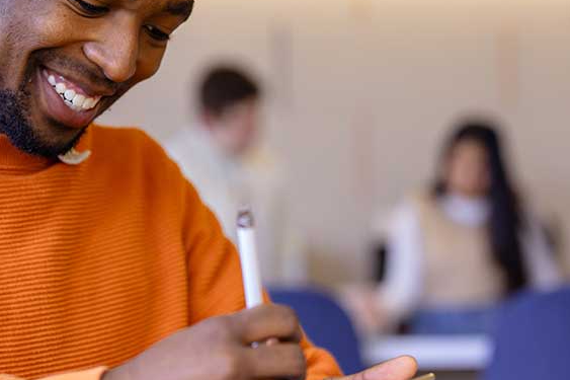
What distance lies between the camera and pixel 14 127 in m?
1.12

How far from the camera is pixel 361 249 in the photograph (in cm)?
584

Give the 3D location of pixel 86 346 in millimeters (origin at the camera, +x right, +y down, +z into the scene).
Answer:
(-172, 135, 1159)

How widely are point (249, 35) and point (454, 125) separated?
3.24 feet

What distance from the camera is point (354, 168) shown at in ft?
19.2

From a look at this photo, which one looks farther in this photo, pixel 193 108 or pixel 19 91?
pixel 193 108

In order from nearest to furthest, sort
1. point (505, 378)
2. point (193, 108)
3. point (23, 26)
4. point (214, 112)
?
point (23, 26) → point (505, 378) → point (214, 112) → point (193, 108)

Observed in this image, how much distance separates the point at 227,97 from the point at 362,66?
2.33 meters

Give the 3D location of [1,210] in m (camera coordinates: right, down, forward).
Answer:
(-0.24, 0.02, 1.13)

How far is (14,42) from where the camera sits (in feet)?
3.57

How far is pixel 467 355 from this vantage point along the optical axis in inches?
125

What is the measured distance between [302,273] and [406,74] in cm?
116

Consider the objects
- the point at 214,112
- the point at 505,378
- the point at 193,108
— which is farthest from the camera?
the point at 193,108

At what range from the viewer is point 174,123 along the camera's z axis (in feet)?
19.1

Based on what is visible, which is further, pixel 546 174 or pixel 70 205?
pixel 546 174

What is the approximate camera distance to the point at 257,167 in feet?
13.9

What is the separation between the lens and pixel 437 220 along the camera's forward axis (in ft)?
12.5

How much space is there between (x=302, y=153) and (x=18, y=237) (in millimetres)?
4735

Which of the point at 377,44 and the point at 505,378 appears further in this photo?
the point at 377,44

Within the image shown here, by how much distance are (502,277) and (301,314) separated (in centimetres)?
109

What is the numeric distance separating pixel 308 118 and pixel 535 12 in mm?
1137

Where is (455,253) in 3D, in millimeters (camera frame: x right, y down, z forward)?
(483, 181, 3792)

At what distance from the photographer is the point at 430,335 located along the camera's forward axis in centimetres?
339
